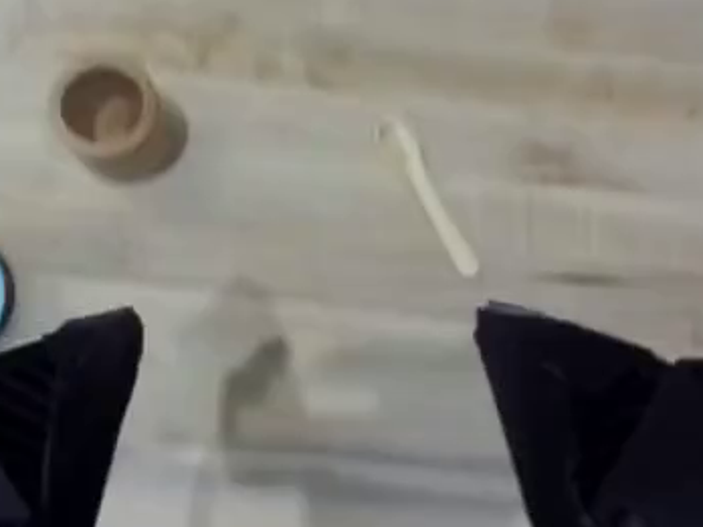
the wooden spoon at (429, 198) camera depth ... 451 millimetres
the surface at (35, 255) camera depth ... 426 millimetres
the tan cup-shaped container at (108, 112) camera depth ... 429 millimetres
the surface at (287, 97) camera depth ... 458 millimetres
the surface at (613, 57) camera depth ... 485 millimetres
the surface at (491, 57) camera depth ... 476 millimetres
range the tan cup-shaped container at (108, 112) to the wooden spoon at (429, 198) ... 198 millimetres
